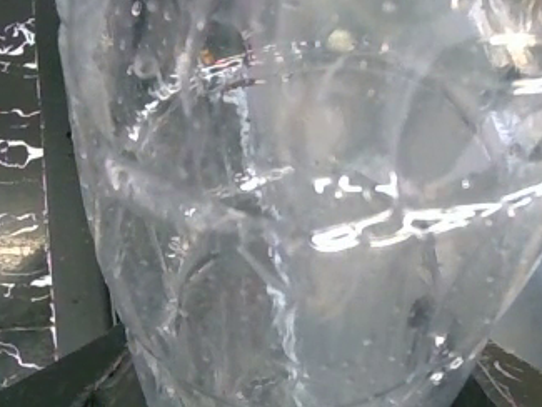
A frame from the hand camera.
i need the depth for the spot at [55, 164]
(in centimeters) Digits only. 50.3
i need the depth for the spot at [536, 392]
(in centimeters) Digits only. 8.5
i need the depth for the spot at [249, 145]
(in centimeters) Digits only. 7.3
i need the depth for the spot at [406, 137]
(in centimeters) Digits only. 7.2
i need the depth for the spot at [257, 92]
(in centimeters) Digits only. 7.1
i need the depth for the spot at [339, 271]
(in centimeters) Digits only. 7.7
